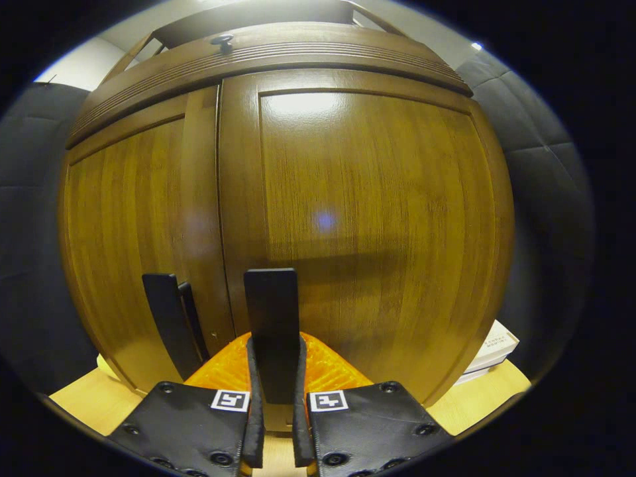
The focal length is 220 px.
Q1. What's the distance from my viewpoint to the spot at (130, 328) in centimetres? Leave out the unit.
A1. 14.9

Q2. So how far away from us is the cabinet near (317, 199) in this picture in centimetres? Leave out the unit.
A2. 14.3

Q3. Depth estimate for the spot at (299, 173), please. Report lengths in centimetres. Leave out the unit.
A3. 14.0

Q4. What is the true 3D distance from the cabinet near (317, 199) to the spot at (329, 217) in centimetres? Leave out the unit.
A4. 1.7

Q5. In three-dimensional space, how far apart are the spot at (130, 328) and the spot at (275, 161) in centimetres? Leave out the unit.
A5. 25.3

